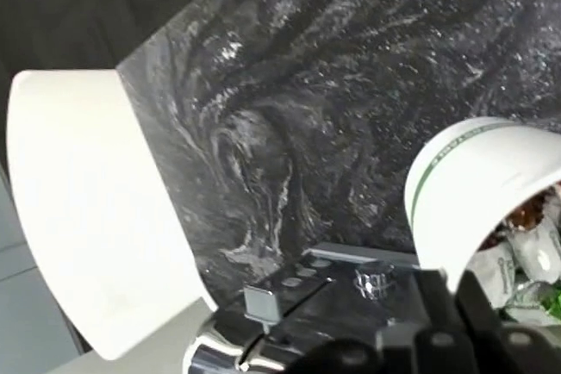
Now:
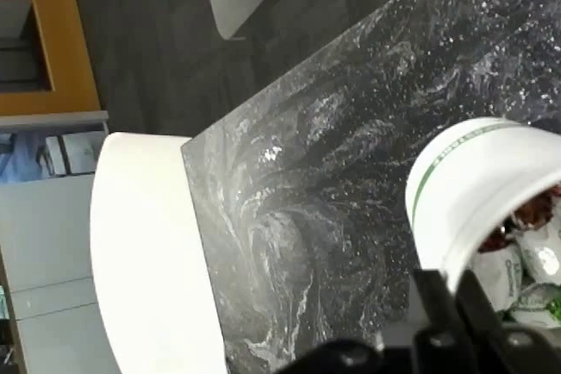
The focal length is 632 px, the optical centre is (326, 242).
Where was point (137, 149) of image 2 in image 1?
[51, 86]
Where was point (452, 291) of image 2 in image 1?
on the gripper
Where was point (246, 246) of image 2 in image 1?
[211, 153]
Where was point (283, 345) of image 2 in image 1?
[266, 243]
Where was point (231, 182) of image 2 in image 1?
[184, 91]
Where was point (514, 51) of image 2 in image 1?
out of view
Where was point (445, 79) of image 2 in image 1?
out of view
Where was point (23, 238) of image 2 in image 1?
out of view
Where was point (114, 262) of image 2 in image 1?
[43, 211]
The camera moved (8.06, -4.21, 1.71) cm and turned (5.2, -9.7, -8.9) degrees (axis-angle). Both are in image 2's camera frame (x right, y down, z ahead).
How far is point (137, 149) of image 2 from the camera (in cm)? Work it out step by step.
Same point in image 1: (51, 86)
Lens distortion: small
Corrected for the turn = (51, 86) rotated by (-5.2, 9.7, 8.9) degrees = (195, 123)
Shift in x = 195 − 137 = 58 px
Pixels from centre = 195 − 326 = -131 px
Depth = (focal length × move right − pixels from centre × move ahead) ÷ shift = (632 × 8.06 − (-131) × 1.71) ÷ 58 = (5093.92 − (-224.01)) ÷ 58 = 5317.93 ÷ 58 = 91.7 cm
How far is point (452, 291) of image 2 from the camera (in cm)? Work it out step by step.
Same point in image 1: it moves with the camera, so can't triangulate
Depth ≈ 15.5 cm
